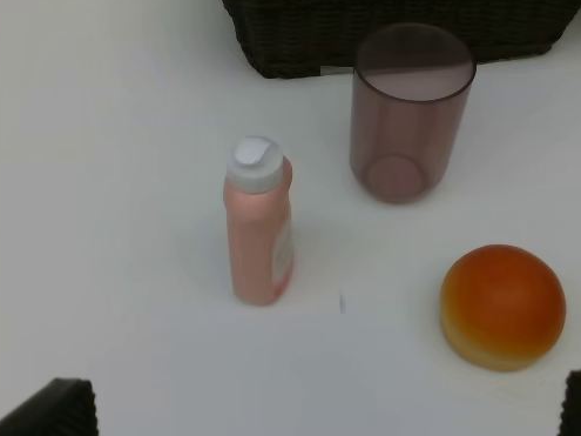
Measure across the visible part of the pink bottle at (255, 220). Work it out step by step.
Actual size: about 3.5 cm
Edge pixels: (226, 221), (291, 220)
Apparent size = sqrt((291 - 226)^2 + (221 - 220)^2) = 65 px
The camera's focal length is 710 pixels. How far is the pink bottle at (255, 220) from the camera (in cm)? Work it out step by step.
Depth = focal length * actual size / apparent size = 710 * 3.5 / 65 = 38.2 cm
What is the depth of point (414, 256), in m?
0.442
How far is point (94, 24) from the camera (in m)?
0.561
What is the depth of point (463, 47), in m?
0.397
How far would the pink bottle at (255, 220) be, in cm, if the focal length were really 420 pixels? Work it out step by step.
Depth = focal length * actual size / apparent size = 420 * 3.5 / 65 = 22.6 cm
